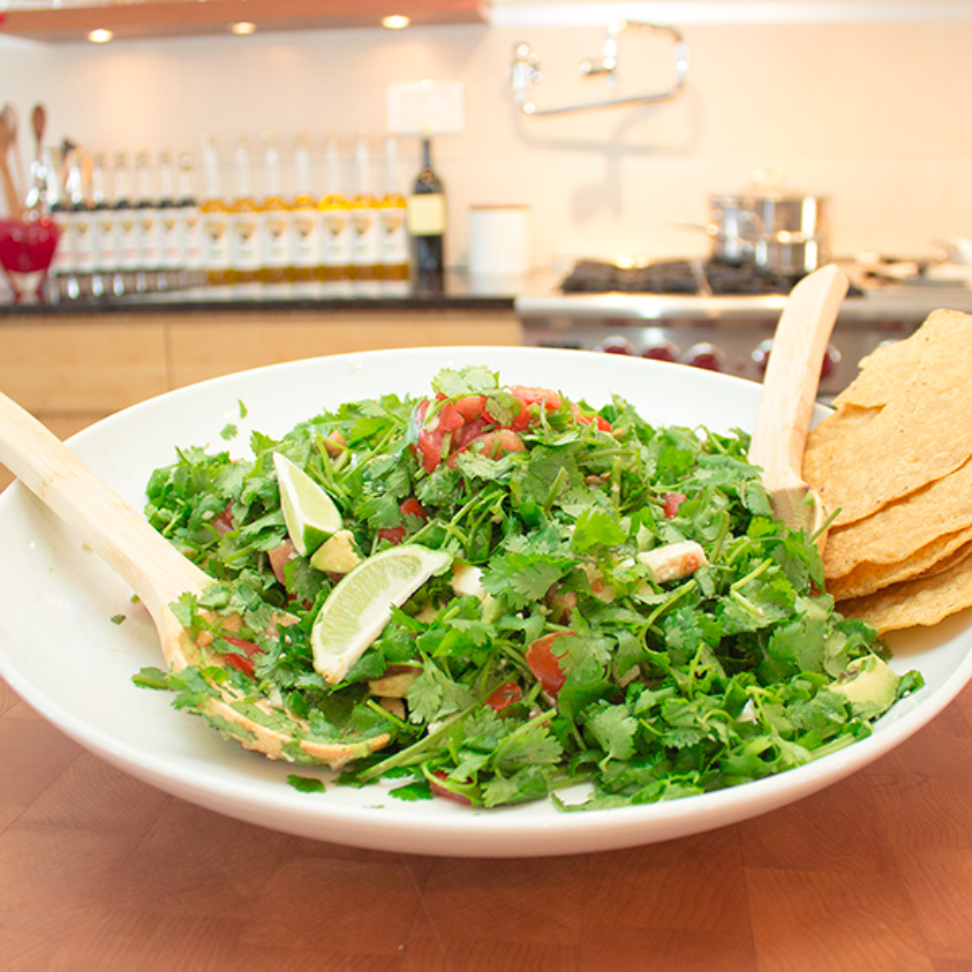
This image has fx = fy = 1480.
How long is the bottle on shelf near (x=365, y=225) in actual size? Based on the photo, the length of the bottle on shelf near (x=365, y=225) is estimated at 0.32 meters.
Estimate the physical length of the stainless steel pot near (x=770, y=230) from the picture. The true length of the stainless steel pot near (x=770, y=230), not its pixel size, is 0.23 meters.
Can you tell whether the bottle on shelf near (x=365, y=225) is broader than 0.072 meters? no
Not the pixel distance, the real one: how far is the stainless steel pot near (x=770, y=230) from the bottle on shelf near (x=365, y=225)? Straight-line distance, the stainless steel pot near (x=770, y=230) to the bottle on shelf near (x=365, y=225): 0.80 meters.
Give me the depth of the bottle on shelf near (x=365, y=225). The scene depth at the bottle on shelf near (x=365, y=225) is 2.95 meters.
